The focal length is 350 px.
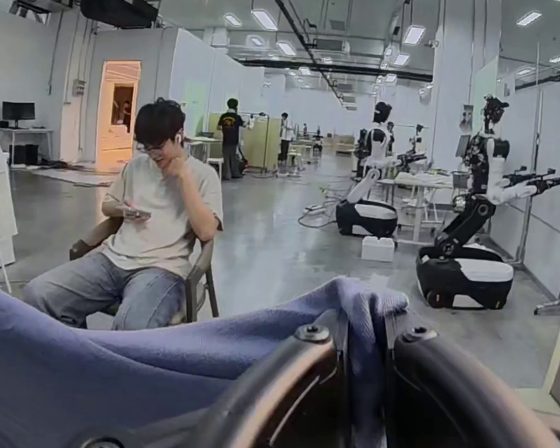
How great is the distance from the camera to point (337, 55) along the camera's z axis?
681.2 centimetres

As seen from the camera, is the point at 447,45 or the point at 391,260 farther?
the point at 447,45

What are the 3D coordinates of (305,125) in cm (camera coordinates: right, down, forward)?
(49.3, -199.7, 704.4)

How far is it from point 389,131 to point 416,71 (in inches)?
124.03

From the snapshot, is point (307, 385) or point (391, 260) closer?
point (307, 385)

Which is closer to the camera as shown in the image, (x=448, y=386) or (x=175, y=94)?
(x=448, y=386)

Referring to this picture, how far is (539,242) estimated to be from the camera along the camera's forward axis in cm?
247.7

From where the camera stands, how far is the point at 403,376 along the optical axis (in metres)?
0.080

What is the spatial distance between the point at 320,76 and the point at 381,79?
52.35 inches

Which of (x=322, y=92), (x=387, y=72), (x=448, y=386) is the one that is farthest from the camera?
(x=322, y=92)

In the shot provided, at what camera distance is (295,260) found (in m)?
3.291

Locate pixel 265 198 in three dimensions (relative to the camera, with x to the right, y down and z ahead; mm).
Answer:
(-229, -385, 5492)

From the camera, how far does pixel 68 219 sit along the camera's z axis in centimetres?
399.0

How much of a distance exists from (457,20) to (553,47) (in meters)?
2.867

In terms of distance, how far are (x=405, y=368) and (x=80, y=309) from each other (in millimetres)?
1433

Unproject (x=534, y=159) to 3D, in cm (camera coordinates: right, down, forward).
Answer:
(225.8, -51.4, 255.6)

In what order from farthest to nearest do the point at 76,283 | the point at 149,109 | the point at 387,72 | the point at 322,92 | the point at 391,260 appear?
the point at 322,92, the point at 387,72, the point at 391,260, the point at 149,109, the point at 76,283

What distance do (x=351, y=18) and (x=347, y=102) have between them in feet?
6.178

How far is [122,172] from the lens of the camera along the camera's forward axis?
1634 mm

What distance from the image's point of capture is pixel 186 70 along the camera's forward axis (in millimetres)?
6806

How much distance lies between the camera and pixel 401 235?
3.808 m

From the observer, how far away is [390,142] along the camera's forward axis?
3823mm

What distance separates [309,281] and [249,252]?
0.808 metres
